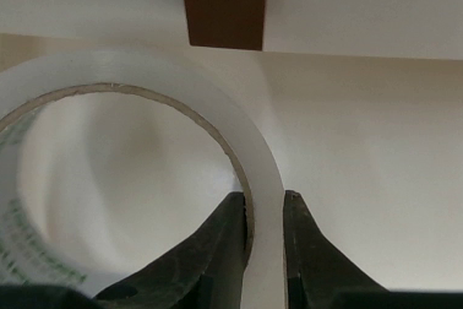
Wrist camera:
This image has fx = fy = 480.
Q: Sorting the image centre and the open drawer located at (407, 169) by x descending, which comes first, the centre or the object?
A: the object
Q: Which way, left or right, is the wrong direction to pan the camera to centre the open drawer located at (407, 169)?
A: left
